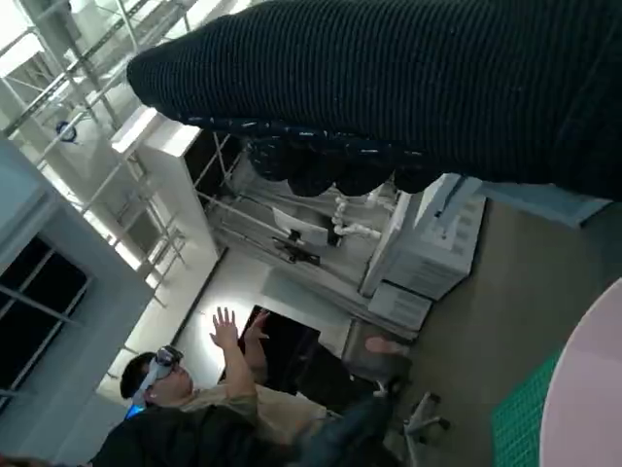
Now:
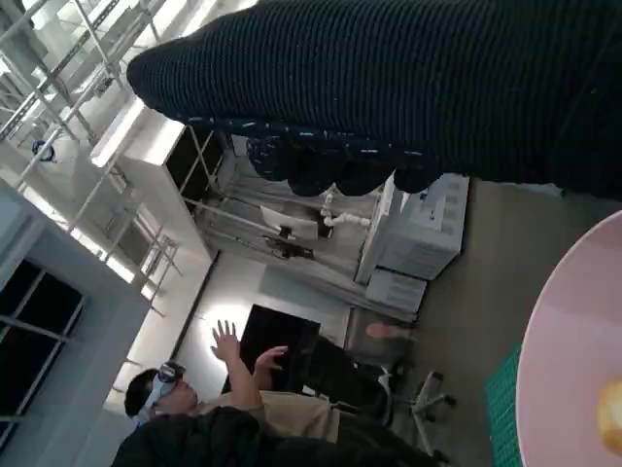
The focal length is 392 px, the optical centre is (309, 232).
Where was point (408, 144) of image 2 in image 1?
on the gripper
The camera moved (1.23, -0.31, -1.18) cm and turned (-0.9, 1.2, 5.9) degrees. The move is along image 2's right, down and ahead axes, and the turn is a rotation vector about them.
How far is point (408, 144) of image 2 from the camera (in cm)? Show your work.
Same point in image 1: it moves with the camera, so can't triangulate
Depth by eye: about 8.8 cm
